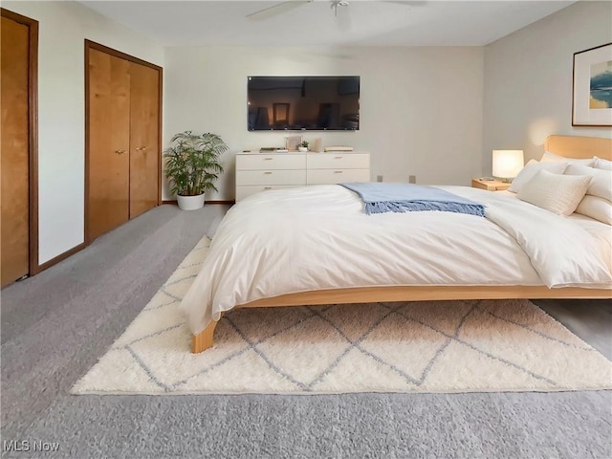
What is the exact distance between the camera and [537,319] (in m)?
2.35

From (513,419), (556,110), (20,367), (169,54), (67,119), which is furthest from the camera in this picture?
(169,54)

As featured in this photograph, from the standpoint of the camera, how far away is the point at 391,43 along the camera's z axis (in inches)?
225

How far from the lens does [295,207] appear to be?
2.41 m

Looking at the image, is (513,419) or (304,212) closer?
(513,419)

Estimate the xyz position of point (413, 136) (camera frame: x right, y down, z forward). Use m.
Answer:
(1.57, -1.36, 6.11)

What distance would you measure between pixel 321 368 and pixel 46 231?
2597 millimetres

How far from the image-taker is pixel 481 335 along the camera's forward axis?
217 centimetres

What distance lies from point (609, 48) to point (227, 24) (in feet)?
12.1

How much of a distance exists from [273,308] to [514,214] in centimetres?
146

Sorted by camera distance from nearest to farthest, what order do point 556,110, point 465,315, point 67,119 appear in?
point 465,315
point 67,119
point 556,110

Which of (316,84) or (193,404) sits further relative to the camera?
(316,84)

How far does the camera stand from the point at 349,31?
502 centimetres

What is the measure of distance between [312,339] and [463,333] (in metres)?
0.80

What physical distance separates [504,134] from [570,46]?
59.0 inches

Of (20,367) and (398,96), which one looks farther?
(398,96)

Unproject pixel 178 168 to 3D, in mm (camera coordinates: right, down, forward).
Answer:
(-1749, -832, 5738)

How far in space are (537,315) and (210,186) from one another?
4578 mm

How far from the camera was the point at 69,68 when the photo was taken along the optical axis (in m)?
3.51

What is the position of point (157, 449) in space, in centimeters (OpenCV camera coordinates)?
(-49, 73, 139)

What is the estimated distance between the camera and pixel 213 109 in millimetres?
5977

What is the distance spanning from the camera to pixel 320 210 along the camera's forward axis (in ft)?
7.70

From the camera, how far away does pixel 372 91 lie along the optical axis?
600 centimetres
